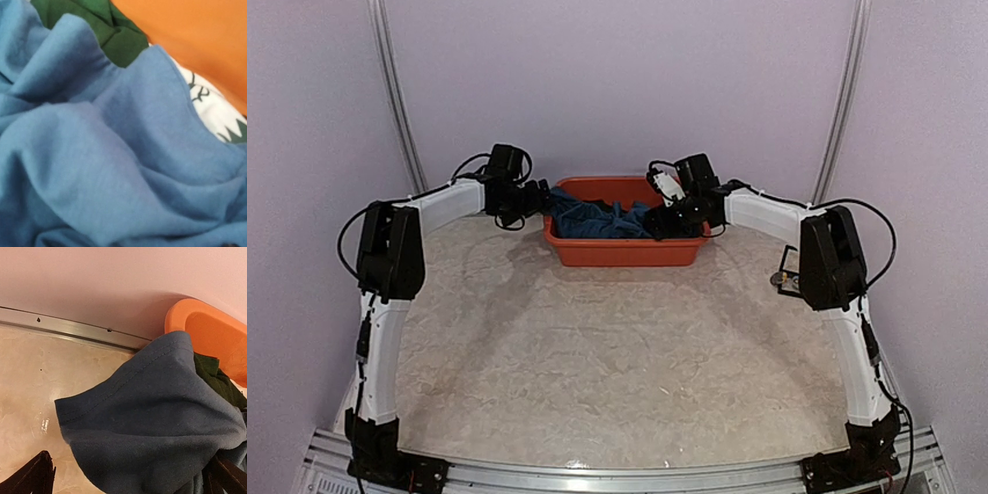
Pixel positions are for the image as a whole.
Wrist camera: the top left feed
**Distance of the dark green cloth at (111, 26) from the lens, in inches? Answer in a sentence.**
The distance from the camera to the dark green cloth at (111, 26) is 8.9 inches.

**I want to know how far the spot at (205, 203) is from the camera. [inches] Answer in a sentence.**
Seen from the camera, the spot at (205, 203) lies at a depth of 4.6 inches.

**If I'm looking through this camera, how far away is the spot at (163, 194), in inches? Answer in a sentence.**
Along the camera's viewing axis, the spot at (163, 194) is 4.7 inches out.

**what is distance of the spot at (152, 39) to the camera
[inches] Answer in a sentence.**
The range from the camera to the spot at (152, 39) is 9.5 inches.

